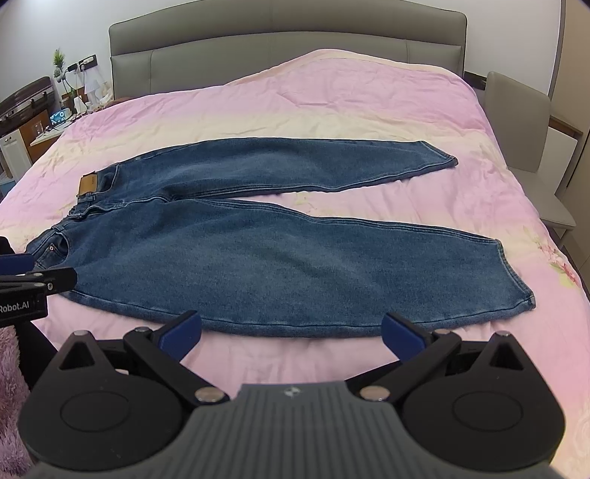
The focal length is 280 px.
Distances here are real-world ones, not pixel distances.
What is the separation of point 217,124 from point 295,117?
0.24 m

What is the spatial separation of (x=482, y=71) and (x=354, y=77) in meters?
0.89

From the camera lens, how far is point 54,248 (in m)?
0.40

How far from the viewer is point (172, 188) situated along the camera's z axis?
496 millimetres

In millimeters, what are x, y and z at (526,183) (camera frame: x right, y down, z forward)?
(1052, -263, 930)

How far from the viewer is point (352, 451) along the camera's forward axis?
3.9cm

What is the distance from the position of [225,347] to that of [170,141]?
644 millimetres

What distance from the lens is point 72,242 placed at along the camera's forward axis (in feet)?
1.37

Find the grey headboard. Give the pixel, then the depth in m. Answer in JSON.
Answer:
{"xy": [289, 43], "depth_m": 1.076}

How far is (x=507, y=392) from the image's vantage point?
46 millimetres

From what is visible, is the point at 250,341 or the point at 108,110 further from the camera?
the point at 108,110

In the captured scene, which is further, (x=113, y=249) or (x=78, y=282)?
(x=113, y=249)

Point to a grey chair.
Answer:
[521, 118]

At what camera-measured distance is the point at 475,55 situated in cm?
103.3

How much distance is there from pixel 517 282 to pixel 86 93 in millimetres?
2237

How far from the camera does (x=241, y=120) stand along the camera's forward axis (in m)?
0.79

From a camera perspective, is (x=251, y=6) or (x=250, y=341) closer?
(x=250, y=341)

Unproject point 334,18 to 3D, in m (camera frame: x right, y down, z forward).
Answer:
(0.185, -1.049, 1.008)

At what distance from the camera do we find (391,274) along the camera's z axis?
1.284ft
